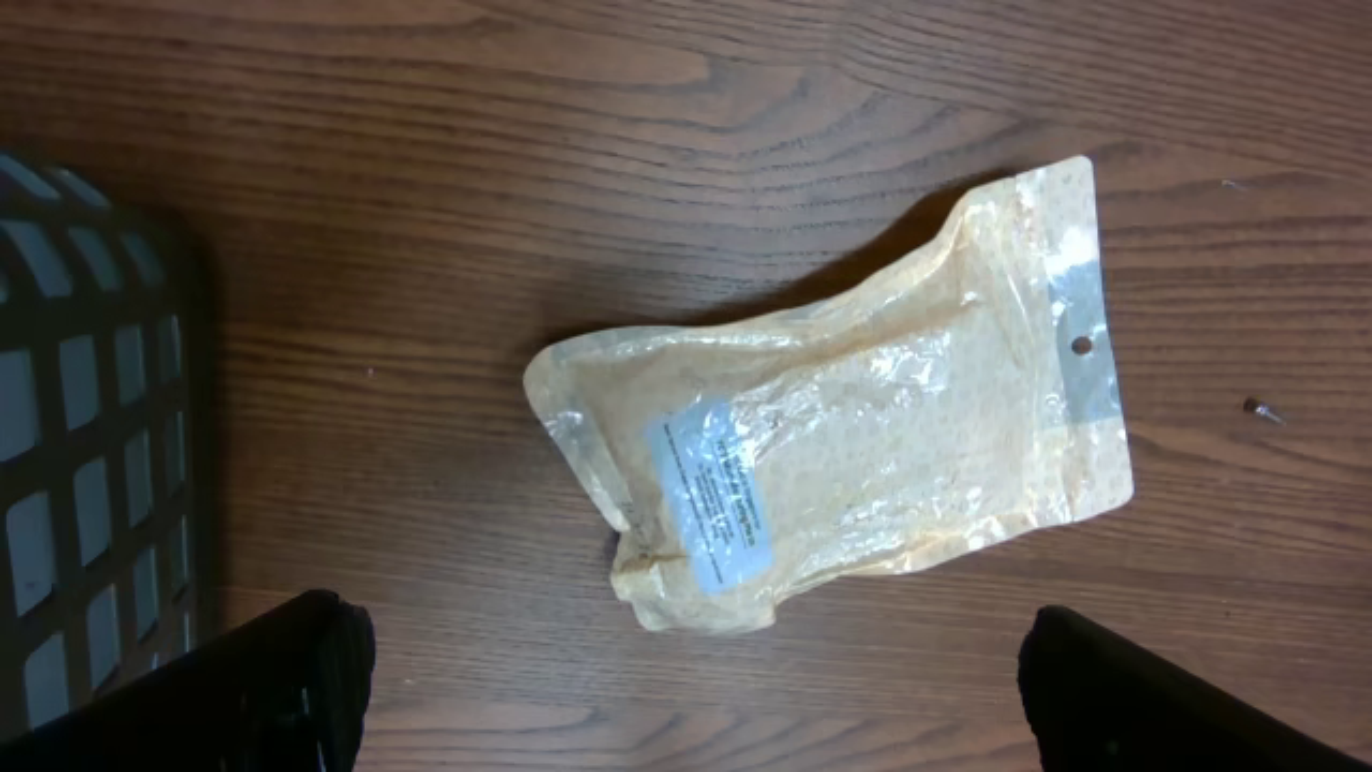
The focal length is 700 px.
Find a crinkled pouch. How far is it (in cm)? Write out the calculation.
Pixel: (860, 432)
Opposite edges: (595, 500), (1105, 328)
Apparent size = √((1105 - 595)² + (500 - 328)²) = 538 px
Actual size ≈ 22.1 cm
Depth = focal length × actual size / apparent size = 700 × 22.1 / 538 = 28.8 cm
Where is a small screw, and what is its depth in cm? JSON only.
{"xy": [1255, 406], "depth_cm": 32.6}
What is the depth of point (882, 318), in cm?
26.9
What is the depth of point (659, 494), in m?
0.261
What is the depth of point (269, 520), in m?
0.283
